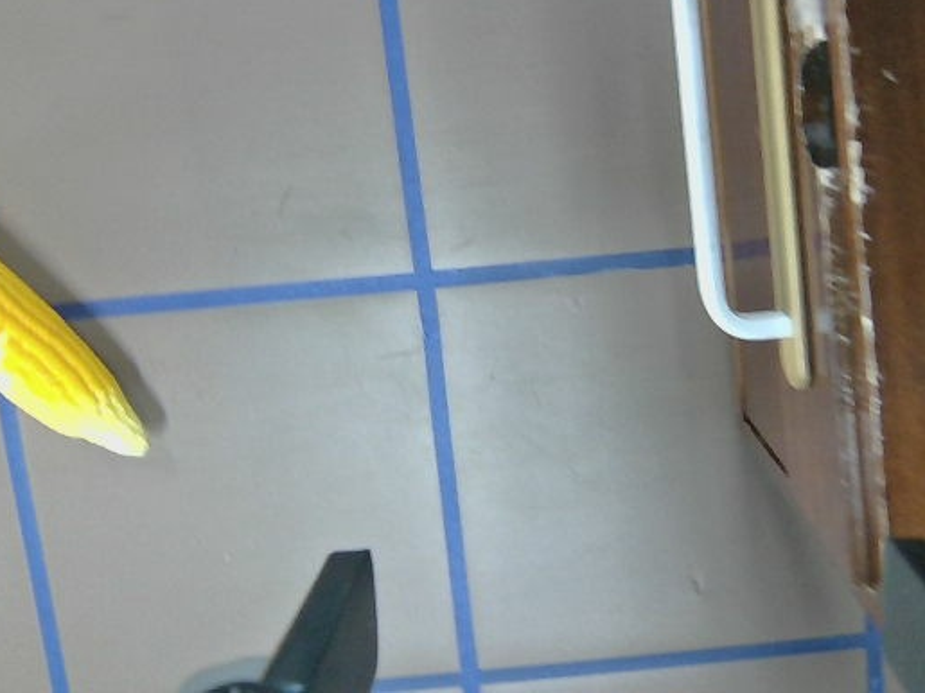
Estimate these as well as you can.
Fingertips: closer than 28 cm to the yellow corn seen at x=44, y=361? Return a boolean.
False
